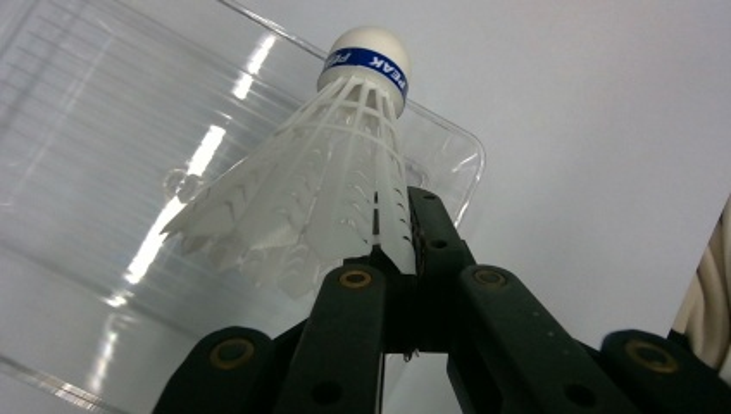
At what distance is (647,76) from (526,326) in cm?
27.3

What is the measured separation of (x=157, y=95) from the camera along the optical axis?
0.215 meters

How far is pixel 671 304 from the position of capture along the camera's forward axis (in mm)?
245

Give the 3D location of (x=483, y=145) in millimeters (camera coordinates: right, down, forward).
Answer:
(74, -39, 236)

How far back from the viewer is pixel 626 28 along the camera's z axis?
250 millimetres

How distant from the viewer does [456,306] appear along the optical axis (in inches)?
3.02

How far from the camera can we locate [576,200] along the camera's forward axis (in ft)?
0.791

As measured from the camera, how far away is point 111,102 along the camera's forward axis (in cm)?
21.2

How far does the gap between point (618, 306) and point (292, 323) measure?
0.683 ft

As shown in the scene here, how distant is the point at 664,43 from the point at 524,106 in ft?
0.366

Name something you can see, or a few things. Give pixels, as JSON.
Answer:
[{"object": "white shuttlecock", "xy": [328, 185]}]

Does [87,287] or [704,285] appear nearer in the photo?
[87,287]

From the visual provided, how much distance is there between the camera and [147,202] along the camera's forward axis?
0.212m

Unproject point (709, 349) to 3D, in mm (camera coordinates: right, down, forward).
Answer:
(233, 96, 253)

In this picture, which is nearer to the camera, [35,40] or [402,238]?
[402,238]

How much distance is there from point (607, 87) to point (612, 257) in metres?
0.113

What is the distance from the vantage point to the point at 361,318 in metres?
0.063
